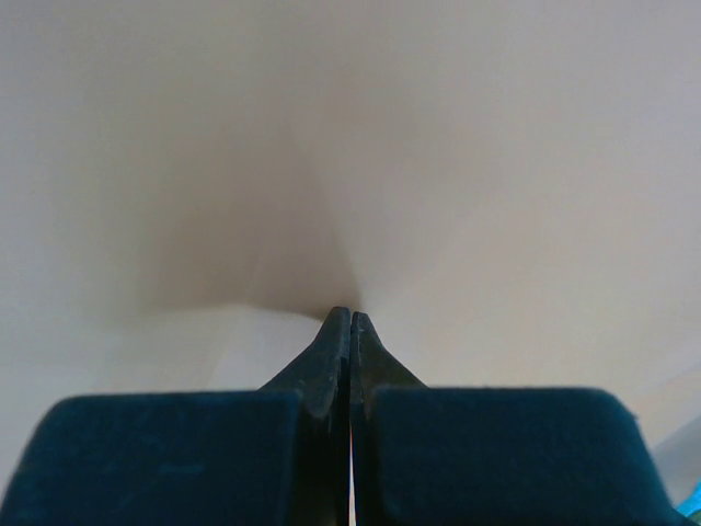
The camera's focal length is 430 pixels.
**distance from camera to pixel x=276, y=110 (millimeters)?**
108 mm.

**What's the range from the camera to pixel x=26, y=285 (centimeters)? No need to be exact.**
11 cm.

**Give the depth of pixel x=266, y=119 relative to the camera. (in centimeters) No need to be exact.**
11 cm.

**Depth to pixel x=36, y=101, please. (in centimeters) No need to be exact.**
9 cm.

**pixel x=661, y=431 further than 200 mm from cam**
Yes.

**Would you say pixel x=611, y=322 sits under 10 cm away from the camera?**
No.

